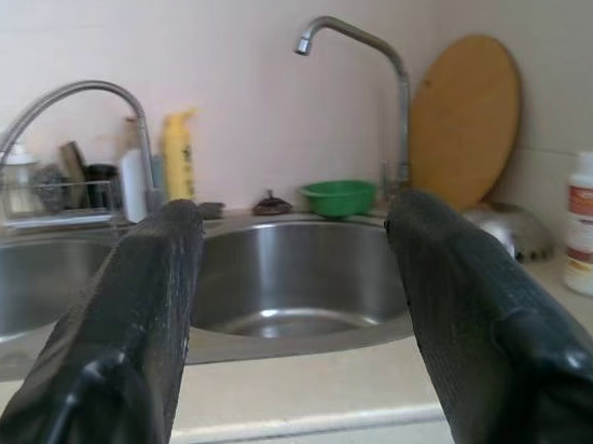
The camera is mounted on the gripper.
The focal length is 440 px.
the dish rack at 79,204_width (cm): 8
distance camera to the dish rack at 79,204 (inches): 31
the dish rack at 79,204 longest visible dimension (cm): 22
